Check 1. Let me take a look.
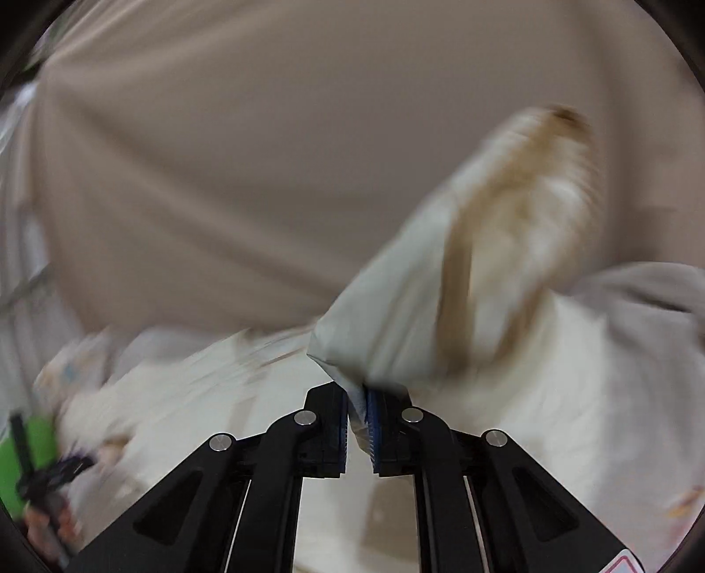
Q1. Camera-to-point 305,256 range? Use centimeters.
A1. Estimated at 35.2 cm.

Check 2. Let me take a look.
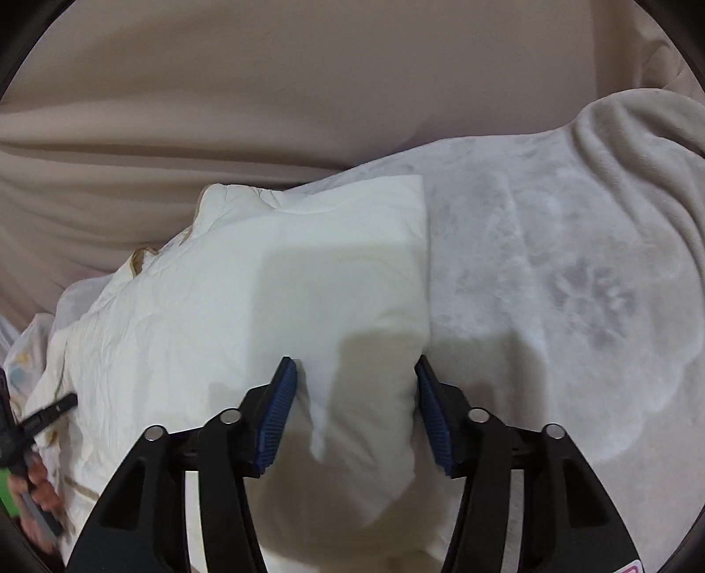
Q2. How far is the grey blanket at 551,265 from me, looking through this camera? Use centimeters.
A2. It's about 12.9 cm away.

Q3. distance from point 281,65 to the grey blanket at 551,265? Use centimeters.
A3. The distance is about 23.7 cm.

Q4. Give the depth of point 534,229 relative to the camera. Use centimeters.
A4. The depth is 14.4 cm.

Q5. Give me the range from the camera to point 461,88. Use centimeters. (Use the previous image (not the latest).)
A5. Roughly 19.7 cm.

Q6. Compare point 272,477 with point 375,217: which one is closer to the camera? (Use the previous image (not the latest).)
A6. Point 272,477 is closest.

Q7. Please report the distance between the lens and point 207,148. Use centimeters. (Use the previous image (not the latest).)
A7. That's 26.4 cm.

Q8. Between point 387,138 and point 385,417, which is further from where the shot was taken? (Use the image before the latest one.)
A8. Point 387,138 is the farther one.

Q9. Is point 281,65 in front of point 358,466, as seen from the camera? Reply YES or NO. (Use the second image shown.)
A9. NO.

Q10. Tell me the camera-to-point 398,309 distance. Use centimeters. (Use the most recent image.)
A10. About 13.0 cm.

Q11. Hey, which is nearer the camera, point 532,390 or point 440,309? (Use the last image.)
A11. Point 532,390, by the look of it.

